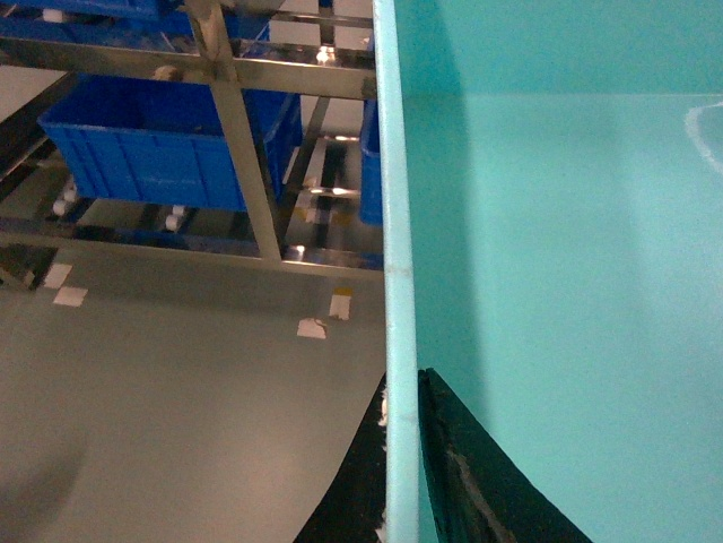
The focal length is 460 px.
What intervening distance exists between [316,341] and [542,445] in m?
0.925

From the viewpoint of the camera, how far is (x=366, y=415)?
0.080 m

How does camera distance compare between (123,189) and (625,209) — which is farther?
(123,189)

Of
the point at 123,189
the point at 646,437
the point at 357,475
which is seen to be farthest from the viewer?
the point at 123,189

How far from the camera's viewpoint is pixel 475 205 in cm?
17.6

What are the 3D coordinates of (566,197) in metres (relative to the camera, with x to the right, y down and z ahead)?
(0.077, -0.032, 0.177)

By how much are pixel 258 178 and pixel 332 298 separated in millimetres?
498

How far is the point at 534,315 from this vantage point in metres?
0.163

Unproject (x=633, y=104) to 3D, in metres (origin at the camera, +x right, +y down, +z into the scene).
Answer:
(0.109, -0.072, 0.187)

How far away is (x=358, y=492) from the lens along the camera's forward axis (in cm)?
6.4

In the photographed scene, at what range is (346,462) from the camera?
0.070 metres

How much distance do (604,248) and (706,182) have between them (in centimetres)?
5.6

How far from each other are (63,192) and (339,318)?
0.689m

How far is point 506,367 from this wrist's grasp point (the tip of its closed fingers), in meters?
0.068

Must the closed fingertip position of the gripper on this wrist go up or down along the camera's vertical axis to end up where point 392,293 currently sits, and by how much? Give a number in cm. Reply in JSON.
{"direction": "up", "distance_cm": 2.1}

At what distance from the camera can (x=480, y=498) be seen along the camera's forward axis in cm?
6.5

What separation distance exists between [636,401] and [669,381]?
0.014m

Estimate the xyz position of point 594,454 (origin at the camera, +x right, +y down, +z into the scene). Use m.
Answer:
(0.073, 0.056, 0.148)

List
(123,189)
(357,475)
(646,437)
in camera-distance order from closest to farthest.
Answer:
(357,475), (646,437), (123,189)

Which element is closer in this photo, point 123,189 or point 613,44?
point 613,44

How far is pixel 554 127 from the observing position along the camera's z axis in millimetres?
186

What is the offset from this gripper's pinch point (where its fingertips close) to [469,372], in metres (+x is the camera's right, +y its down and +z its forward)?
(0.025, 0.009, 0.055)

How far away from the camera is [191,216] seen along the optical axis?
37.70 inches

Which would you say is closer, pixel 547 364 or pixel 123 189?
pixel 547 364

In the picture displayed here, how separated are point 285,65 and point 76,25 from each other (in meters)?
0.260

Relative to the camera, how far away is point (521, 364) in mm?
157

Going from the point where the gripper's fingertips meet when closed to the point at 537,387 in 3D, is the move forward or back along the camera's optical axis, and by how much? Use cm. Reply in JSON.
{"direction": "forward", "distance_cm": 5.4}
